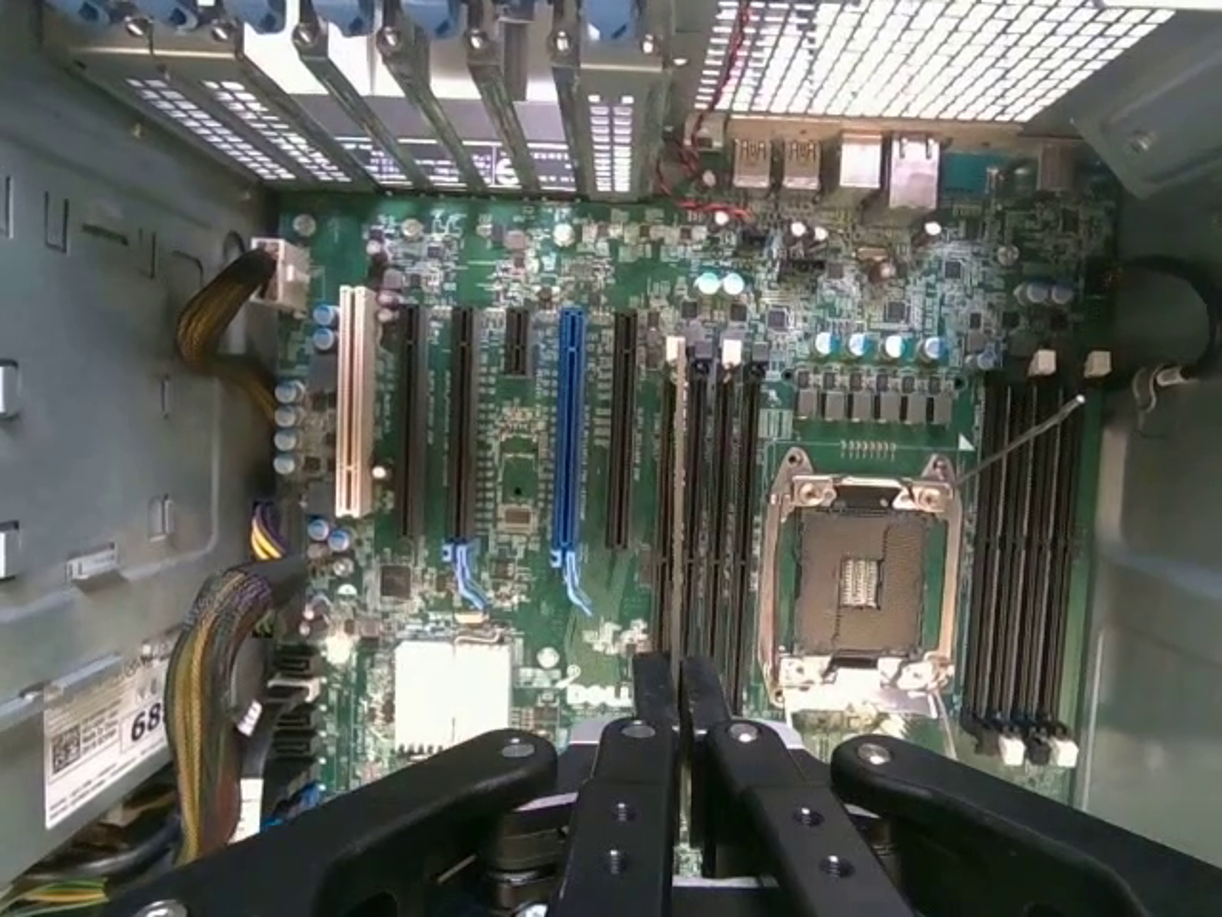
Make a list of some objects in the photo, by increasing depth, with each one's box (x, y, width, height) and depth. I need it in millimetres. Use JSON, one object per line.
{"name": "black yellow cable bundle", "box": [166, 569, 107, 295], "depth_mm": 218}
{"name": "black yellow cable bundle", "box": [176, 248, 101, 170], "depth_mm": 221}
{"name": "black yellow cable bundle", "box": [250, 502, 38, 58], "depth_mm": 258}
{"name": "green motherboard", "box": [277, 157, 838, 640], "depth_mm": 291}

